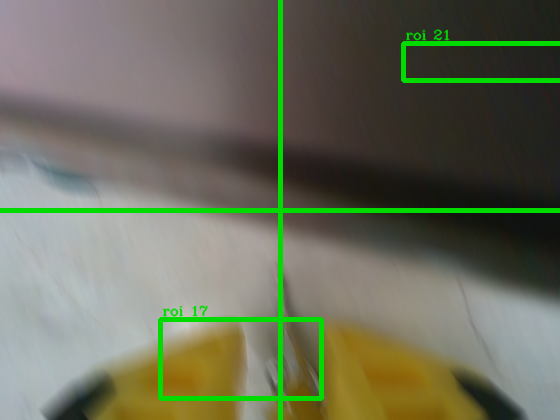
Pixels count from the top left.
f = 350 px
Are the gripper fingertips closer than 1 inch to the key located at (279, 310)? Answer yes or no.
Yes.
